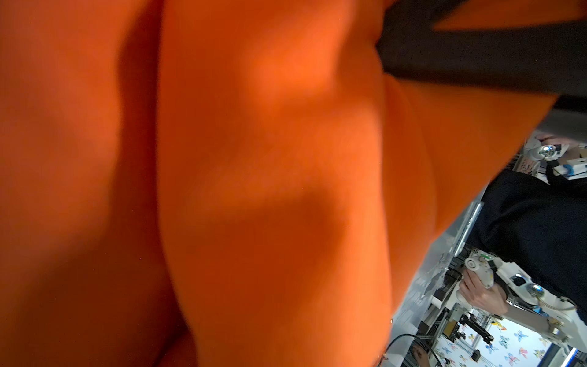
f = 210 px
Input: From the camera, how far is point (497, 232)? [m] Just the number.
Output: 0.598
Input: What is the distance between the camera and point (265, 345)? [m] Just the number.
Output: 0.055
Input: Estimate the distance between the camera and point (71, 201). [m] Just the number.
Output: 0.048
Input: What's the camera's distance to point (303, 58)? [m] Just the number.
Output: 0.053
